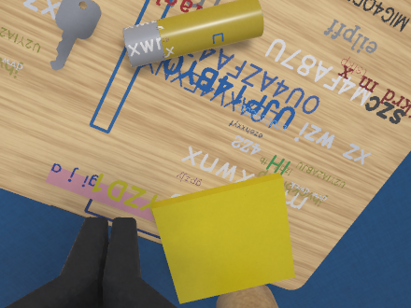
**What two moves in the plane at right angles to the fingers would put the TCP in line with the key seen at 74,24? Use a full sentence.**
Move 1.2 in left and 1.8 in up to align with the key seen at 74,24.

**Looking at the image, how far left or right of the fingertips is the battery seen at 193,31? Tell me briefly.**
Estimate: 1.2 in right.

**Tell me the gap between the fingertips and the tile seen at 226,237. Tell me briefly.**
Approximately 6.6 in.

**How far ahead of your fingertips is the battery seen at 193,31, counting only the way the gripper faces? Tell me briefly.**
4.2 in from the fingertips.

